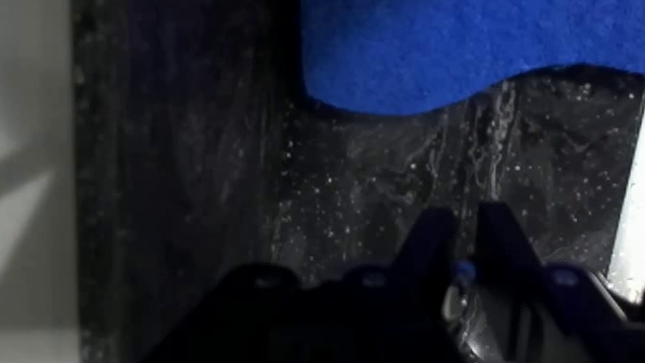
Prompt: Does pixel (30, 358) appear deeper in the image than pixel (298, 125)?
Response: no

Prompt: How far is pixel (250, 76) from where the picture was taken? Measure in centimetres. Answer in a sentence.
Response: Pixel (250, 76) sits 21.5 centimetres from the camera.

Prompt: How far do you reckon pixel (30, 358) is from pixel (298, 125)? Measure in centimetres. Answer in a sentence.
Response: Pixel (30, 358) and pixel (298, 125) are 12.4 centimetres apart.

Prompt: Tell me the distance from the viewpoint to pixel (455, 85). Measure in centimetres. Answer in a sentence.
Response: The distance between the lens and pixel (455, 85) is 20.7 centimetres.

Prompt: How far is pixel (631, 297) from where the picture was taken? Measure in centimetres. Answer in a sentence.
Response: The estimated depth of pixel (631, 297) from the camera is 37.2 centimetres.

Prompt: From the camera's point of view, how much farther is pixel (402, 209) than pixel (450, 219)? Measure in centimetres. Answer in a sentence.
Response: From the camera, pixel (402, 209) is more distant than pixel (450, 219) by 8.9 centimetres.

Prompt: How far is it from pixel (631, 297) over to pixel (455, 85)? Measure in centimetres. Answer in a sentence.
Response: Pixel (631, 297) and pixel (455, 85) are 22.7 centimetres apart.

